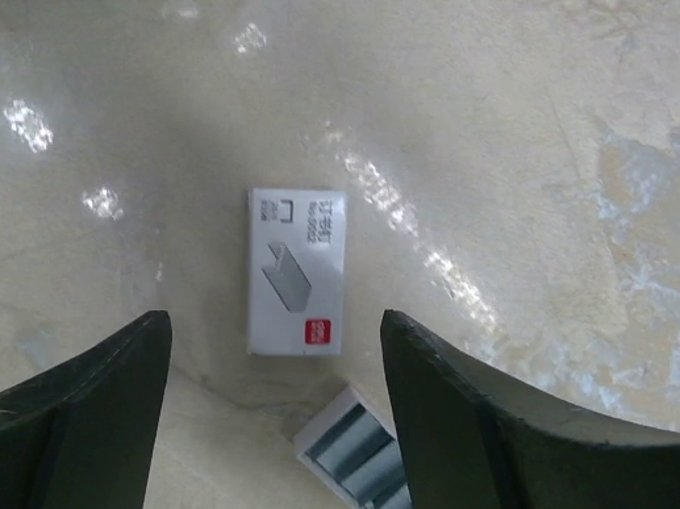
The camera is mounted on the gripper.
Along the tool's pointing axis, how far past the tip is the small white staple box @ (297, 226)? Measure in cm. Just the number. 3
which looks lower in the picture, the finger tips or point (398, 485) point (398, 485)
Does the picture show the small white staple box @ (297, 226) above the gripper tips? yes
